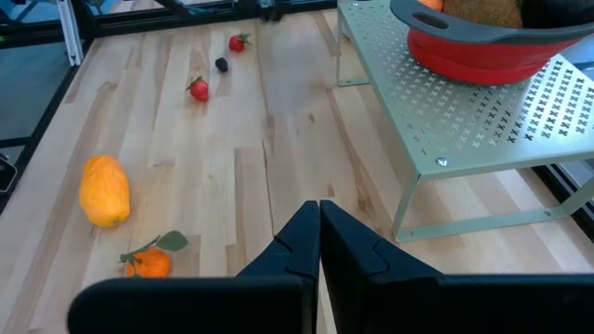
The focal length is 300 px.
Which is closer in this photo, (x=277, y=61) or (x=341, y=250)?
(x=341, y=250)

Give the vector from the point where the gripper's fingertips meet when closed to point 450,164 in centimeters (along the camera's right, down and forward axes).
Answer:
(12.1, -1.9, 14.5)

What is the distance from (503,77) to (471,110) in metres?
0.041

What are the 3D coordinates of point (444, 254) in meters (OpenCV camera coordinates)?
(0.170, 0.101, 0.342)

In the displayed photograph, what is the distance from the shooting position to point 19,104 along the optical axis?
554 millimetres

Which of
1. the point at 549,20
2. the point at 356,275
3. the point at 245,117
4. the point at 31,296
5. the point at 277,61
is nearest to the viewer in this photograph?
the point at 356,275

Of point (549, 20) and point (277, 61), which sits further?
point (277, 61)

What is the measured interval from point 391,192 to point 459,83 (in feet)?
0.501

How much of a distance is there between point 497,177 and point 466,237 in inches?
4.32

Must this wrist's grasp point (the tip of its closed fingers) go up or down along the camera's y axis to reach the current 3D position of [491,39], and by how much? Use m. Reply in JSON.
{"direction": "up", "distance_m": 0.114}

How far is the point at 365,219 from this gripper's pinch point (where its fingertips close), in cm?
27.9

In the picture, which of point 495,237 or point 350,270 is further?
point 495,237

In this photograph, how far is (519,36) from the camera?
0.227m

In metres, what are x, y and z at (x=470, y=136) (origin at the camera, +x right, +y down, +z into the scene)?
(0.158, -0.026, 0.271)

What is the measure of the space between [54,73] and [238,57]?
378 millimetres

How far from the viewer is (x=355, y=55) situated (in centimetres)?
59.4

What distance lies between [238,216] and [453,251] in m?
0.258

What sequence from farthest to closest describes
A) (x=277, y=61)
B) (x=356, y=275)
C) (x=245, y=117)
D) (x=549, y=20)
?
(x=277, y=61), (x=245, y=117), (x=549, y=20), (x=356, y=275)

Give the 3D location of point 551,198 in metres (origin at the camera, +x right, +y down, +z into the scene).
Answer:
(0.328, 0.042, 0.381)

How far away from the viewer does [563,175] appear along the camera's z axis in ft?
1.261

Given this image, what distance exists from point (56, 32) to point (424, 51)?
0.787 m

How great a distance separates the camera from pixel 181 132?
48.6cm

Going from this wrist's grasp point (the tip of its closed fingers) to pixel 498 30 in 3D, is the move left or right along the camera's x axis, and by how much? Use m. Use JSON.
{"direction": "right", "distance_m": 0.146}

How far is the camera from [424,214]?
1.231 ft

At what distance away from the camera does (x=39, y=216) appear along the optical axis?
0.397 m

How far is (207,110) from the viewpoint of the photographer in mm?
514

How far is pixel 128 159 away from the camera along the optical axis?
45.5 cm
